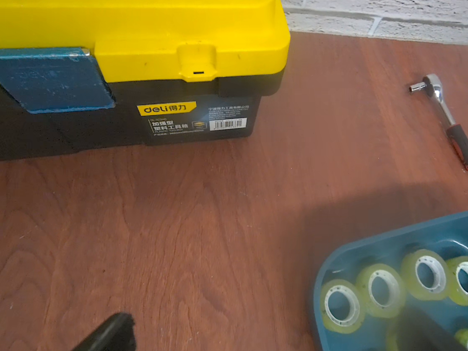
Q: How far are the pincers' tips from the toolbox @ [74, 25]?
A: about 20.5 cm
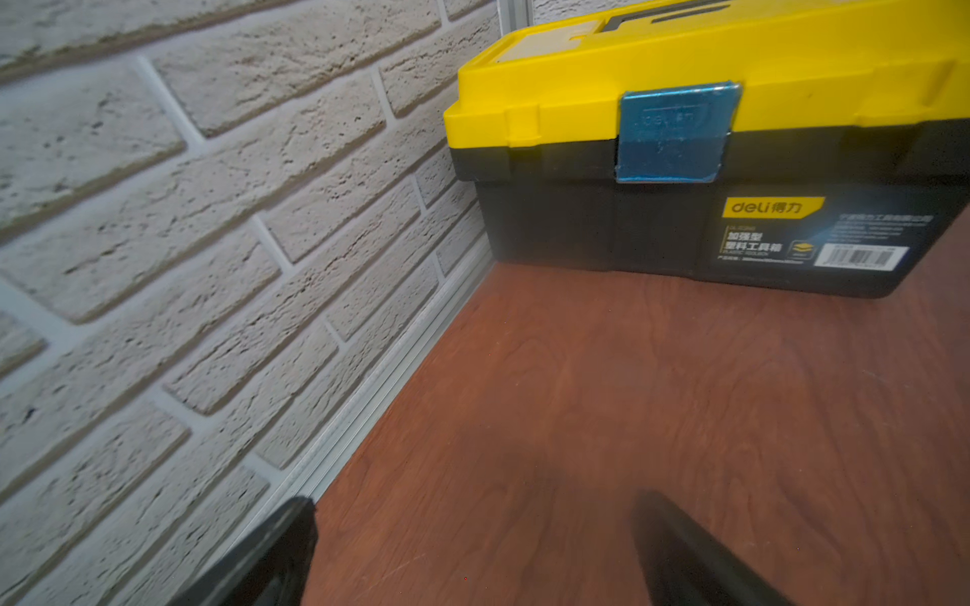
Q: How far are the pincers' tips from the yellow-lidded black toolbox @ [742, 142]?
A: about 25.8 cm
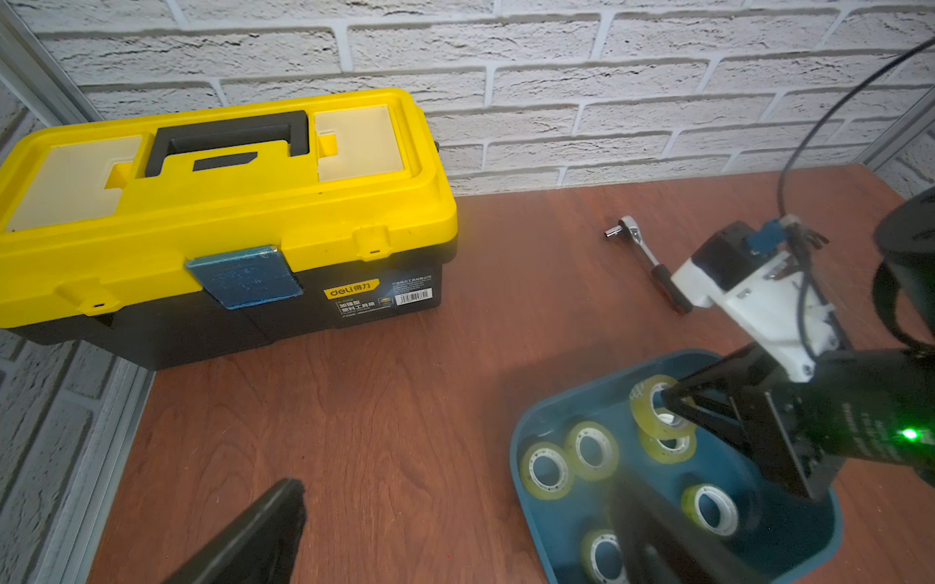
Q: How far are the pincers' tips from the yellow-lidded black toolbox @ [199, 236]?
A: about 25.9 cm
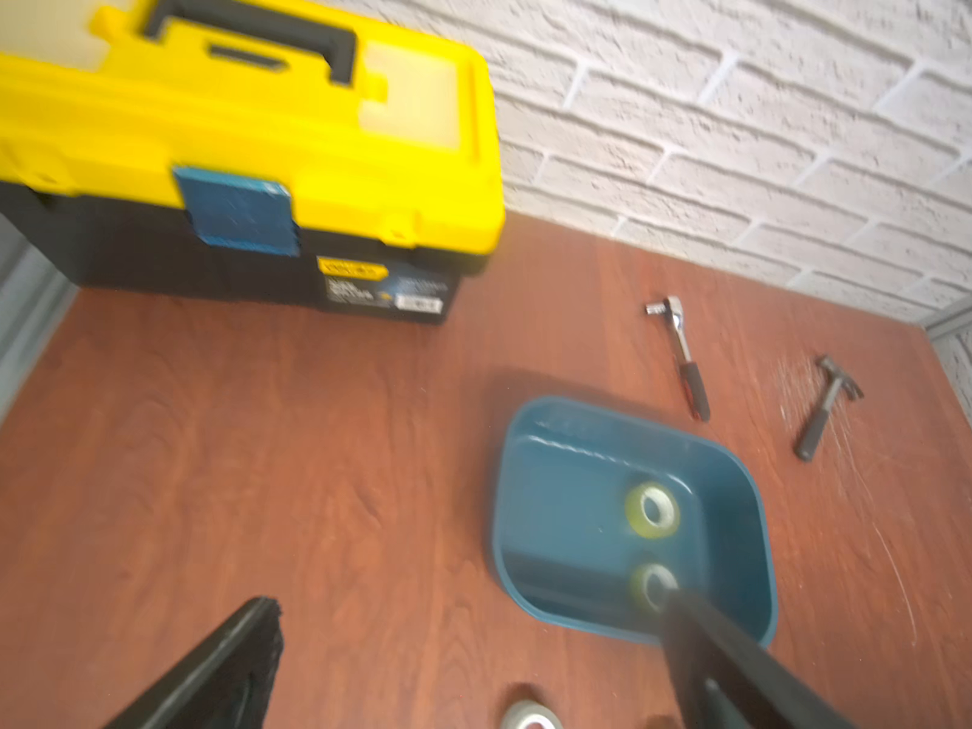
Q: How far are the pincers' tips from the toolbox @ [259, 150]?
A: about 27.2 cm
